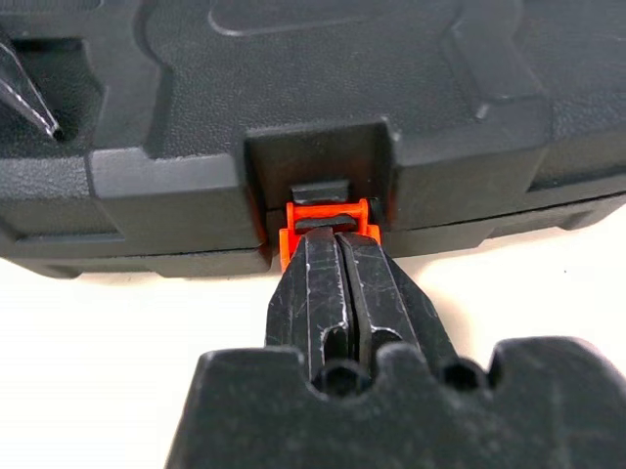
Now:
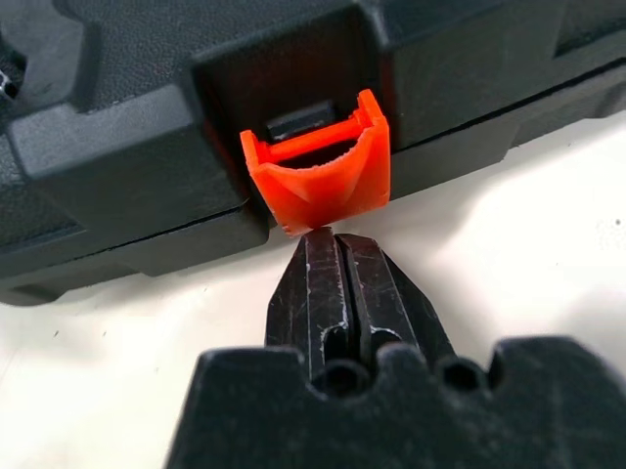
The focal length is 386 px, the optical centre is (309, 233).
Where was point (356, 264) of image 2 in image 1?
on the gripper
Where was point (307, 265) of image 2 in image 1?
on the gripper
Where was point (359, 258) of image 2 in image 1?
on the gripper
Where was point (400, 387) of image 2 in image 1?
on the gripper
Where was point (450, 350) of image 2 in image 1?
on the gripper
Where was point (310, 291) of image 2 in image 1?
on the gripper
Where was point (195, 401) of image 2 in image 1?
on the gripper
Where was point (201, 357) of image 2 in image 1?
on the gripper
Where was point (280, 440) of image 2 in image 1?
on the gripper
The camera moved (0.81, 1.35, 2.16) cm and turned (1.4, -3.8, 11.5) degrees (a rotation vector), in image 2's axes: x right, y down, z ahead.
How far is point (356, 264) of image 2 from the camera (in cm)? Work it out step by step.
Same point in image 1: it moves with the camera, so can't triangulate
Depth by eye ≈ 8.6 cm
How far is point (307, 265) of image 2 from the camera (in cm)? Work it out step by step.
Same point in image 1: it moves with the camera, so can't triangulate
Depth by eye ≈ 8.4 cm
